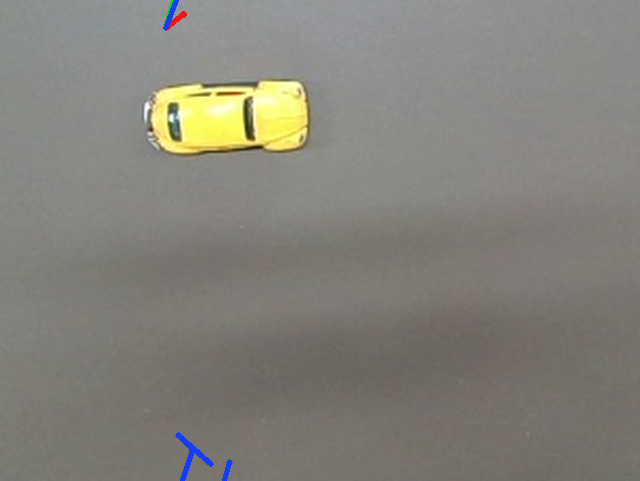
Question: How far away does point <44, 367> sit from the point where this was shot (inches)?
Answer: 24.3

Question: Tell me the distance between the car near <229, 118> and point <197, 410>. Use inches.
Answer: 9.0

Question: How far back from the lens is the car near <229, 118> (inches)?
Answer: 21.2

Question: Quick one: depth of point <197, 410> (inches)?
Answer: 24.6

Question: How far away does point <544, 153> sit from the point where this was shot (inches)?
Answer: 22.5

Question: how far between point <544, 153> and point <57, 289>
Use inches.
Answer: 14.4

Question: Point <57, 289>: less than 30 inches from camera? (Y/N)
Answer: Y

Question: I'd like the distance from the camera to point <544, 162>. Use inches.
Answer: 22.6

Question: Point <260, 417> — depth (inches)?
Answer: 24.6

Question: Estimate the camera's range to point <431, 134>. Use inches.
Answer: 22.4

